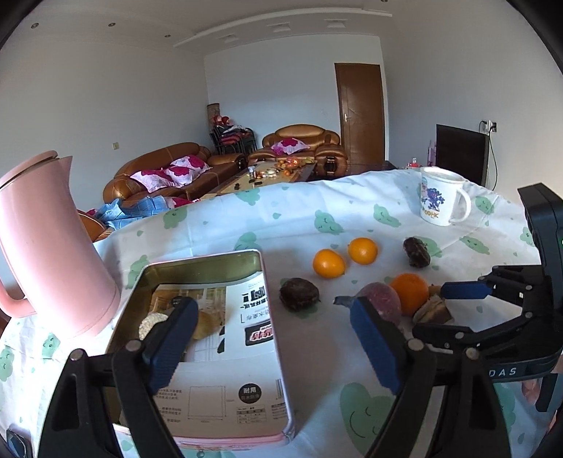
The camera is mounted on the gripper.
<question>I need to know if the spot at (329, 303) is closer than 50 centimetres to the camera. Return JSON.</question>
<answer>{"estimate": true}</answer>
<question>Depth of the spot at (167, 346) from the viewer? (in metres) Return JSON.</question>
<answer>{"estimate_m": 0.070}</answer>
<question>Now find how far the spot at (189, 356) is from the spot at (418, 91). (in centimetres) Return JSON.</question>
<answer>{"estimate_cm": 346.2}</answer>
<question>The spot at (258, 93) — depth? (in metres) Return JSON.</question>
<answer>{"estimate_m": 3.759}</answer>
